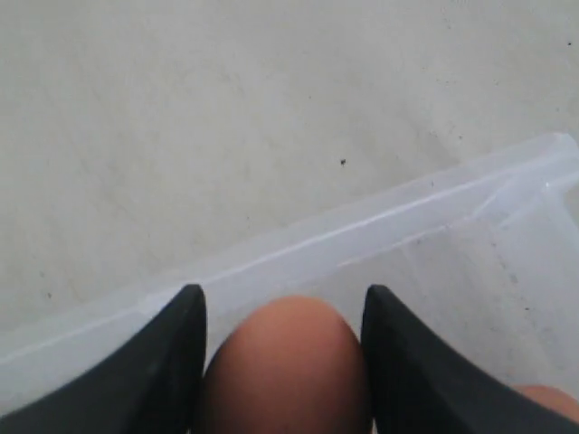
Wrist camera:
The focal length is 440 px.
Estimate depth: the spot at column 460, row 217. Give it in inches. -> Roughly 9.5in.
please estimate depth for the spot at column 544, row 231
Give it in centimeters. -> Somewhere near 23.7cm.
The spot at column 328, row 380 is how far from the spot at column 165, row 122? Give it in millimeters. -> Somewhere around 215mm.
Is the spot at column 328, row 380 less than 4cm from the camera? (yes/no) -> No.
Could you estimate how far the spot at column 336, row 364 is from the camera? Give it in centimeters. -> I'd estimate 9.8cm.
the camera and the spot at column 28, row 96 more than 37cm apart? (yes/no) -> No.
